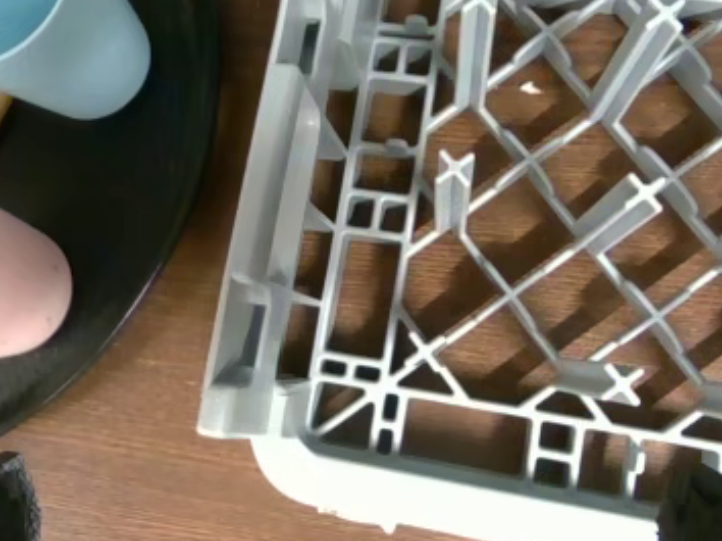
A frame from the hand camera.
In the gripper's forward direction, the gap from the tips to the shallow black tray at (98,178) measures 221 millimeters.
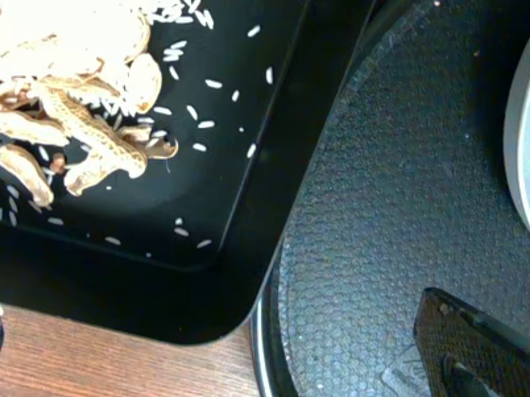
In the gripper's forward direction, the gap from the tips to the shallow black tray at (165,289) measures 69 millimeters.
